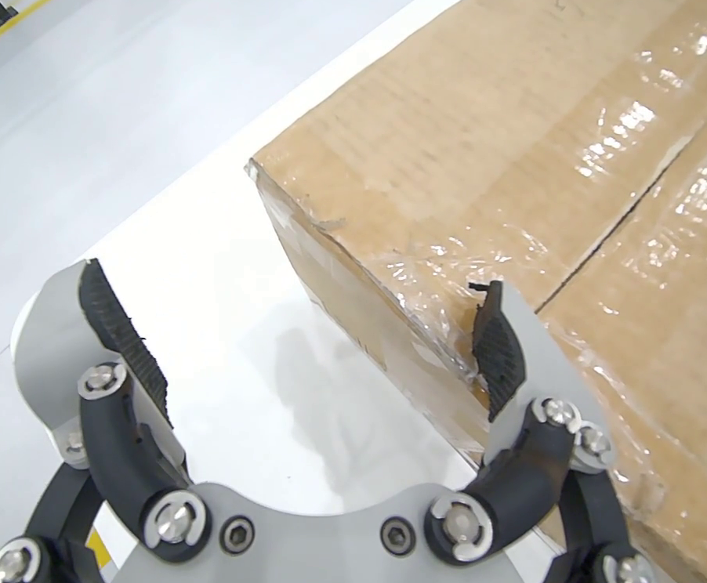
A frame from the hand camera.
more distant of the surface at [462, 258] / the surface at [658, 83]: the surface at [658, 83]
the surface at [645, 134] depth (from camera): 14.9 cm
range to the surface at [675, 391]: 10.3 cm
measured distance the surface at [271, 192] to the surface at [675, 391]: 14.4 cm
excess range of the surface at [226, 88] relative to the surface at [271, 192]: 114.5 cm
3D dist the surface at [645, 134] to the surface at [658, 83]: 3.0 cm
